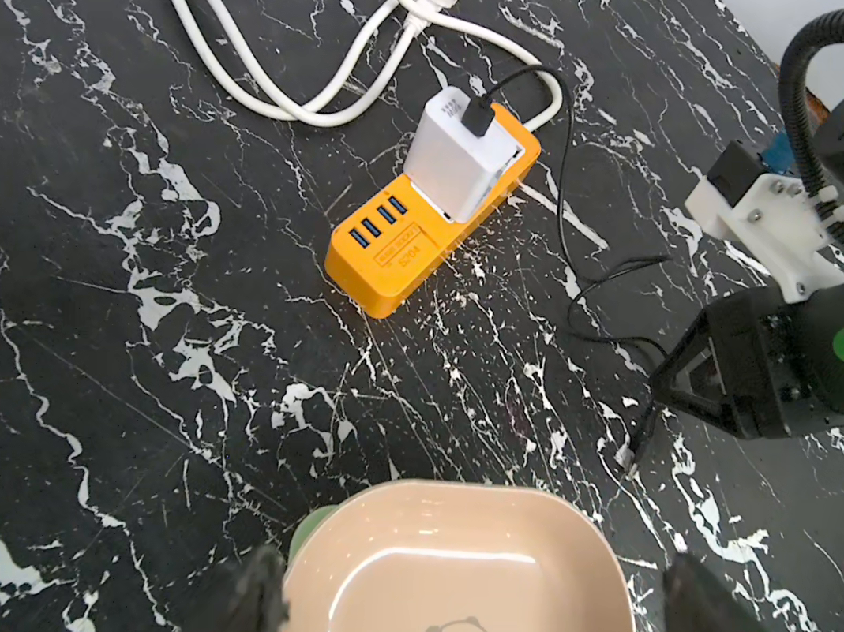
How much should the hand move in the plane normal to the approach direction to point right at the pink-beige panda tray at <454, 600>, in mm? The in-plane displacement from the gripper axis to the pink-beige panda tray at <454, 600> amounts to 9 millimeters to the left and 129 millimeters down.
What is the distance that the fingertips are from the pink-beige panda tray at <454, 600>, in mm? 154 millimeters, roughly.
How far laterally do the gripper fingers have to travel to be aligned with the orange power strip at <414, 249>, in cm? For the orange power strip at <414, 249>: 3.4 centimeters to the left.
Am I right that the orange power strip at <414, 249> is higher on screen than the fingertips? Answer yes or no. Yes.
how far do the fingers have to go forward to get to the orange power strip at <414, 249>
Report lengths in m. Something like 0.210 meters.
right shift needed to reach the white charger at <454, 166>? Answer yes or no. No
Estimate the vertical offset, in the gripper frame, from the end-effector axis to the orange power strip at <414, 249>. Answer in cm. The TCP, moving up or down in the gripper frame to center on the orange power strip at <414, 249>, needs to go 3.0 centimeters down.
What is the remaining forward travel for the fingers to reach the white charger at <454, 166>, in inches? Estimated 8.5 inches.
